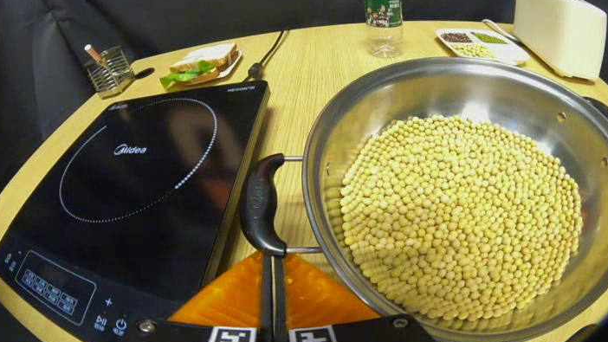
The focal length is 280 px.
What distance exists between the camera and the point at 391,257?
7.33 inches

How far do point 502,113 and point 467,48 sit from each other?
22.0 cm

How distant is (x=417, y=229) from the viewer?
199mm

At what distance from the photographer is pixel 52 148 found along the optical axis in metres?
0.363

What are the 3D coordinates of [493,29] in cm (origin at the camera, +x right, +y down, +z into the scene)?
(46.8, -34.7, 45.7)

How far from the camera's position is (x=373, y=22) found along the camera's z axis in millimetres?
380

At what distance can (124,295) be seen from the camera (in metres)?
0.137

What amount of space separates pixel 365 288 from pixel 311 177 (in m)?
0.088

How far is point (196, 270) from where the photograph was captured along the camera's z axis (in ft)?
0.506

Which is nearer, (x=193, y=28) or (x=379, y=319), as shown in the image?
(x=379, y=319)

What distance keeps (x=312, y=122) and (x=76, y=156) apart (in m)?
0.295

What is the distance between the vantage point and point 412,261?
0.593 ft

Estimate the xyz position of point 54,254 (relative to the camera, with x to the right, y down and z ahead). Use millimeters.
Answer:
(-205, 95, 153)

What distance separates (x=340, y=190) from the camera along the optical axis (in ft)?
0.780

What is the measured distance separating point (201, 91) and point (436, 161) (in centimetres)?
28.3

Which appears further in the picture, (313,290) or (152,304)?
(152,304)
